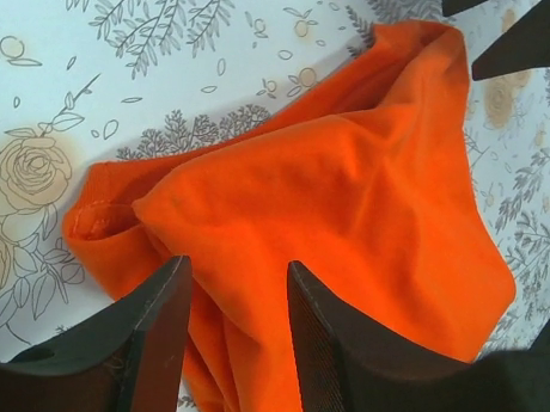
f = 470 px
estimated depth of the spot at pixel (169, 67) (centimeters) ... 19
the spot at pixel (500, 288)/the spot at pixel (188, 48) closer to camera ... spot at pixel (188, 48)
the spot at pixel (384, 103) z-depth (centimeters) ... 22
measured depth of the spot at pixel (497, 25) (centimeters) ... 35
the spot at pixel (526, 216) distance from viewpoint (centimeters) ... 41
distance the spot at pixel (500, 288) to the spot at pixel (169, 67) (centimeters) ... 25
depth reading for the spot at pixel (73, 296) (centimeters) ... 18
